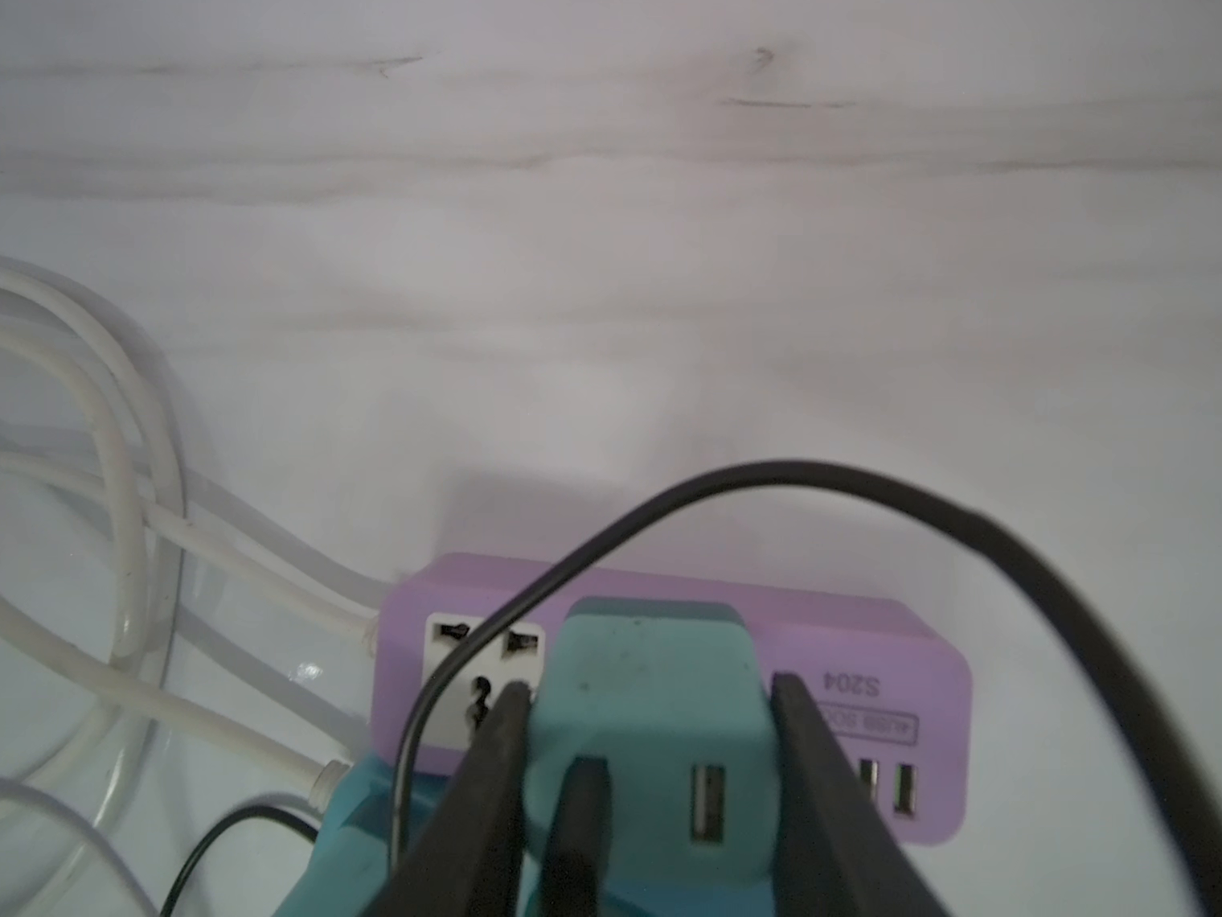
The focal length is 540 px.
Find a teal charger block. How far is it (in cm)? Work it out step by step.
Position in the image: (651, 697)
Edges: (527, 735), (777, 748)
Span in the image = sqrt((777 - 527)**2 + (748 - 735)**2) = 250 px
Real span ~ 3.9 cm
Distance from the camera = focal length * real span / span in the image = 540 * 3.9 / 250 = 8.4 cm
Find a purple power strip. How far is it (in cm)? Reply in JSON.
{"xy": [887, 677], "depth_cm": 13.5}
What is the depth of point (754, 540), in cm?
16.5
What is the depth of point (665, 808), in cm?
8.4
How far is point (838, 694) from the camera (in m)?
0.136
